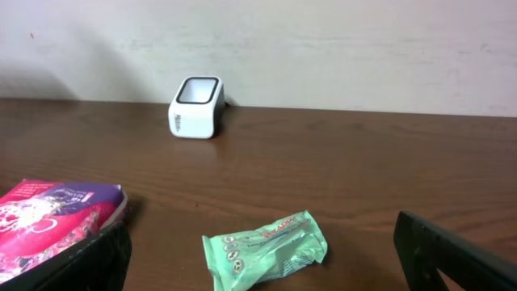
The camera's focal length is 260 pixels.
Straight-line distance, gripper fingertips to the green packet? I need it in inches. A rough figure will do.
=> 6
